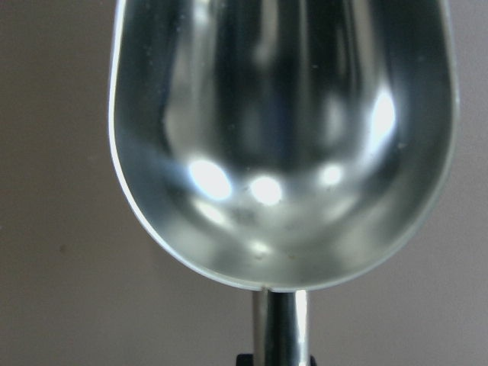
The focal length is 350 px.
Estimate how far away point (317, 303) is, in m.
0.21
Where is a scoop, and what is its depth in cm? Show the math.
Location: (282, 130)
Edge pixels: (120, 183), (441, 183)
Size in pixels = 441 − 120 = 321 px
True size ≈ 11.1 cm
Distance from the camera = focal length × true size ÷ size in pixels = 350 × 11.1 ÷ 321 = 12.1 cm
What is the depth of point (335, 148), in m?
0.12
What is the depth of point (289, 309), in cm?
9.8
